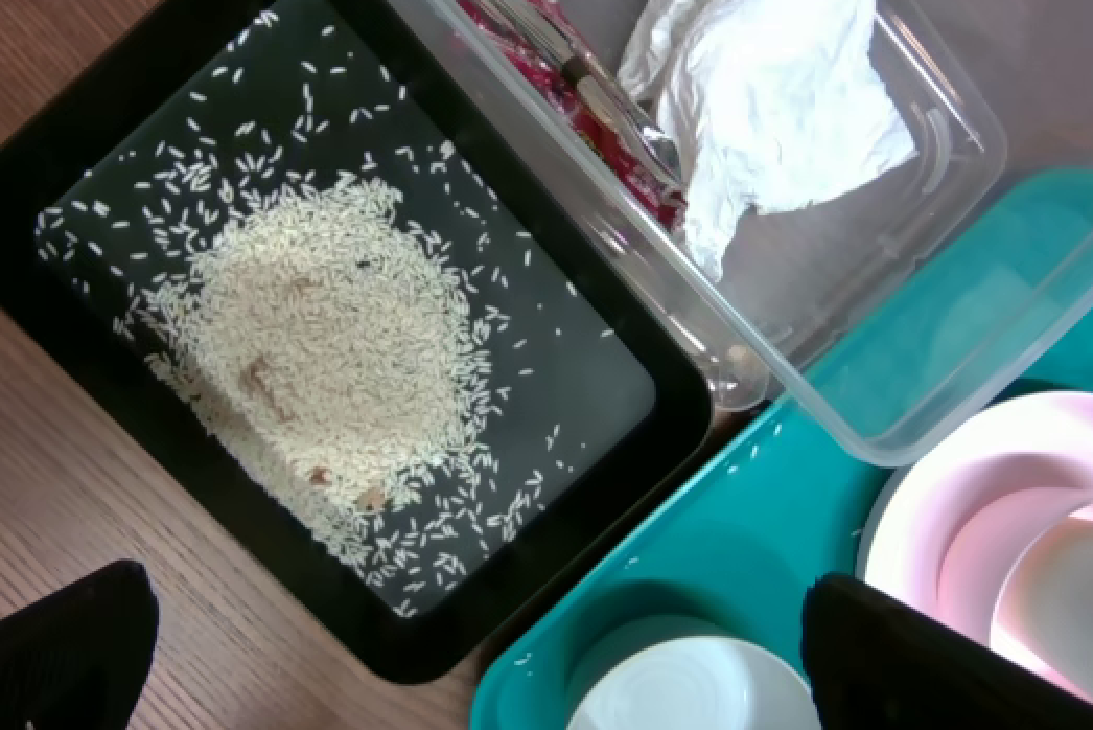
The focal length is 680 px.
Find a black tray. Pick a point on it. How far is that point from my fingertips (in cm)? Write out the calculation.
Where the fingertips would meet: pixel (477, 600), depth ~ 9.5 cm
Black tray: pixel (408, 649), depth ~ 31.7 cm
Ahead = object depth - fingertip depth = 31.7 - 9.5 = 22.2 cm
Right of the fingertips ~ -3.4 cm
Down from the fingertips ~ 10.2 cm
Total distance = sqrt(ahead**2 + right**2 + down**2) = sqrt(22.2**2 + (-3.4)**2 + 10.2**2) = 24.7 cm
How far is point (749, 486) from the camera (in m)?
0.33
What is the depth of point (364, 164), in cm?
30.2
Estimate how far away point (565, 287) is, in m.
0.32
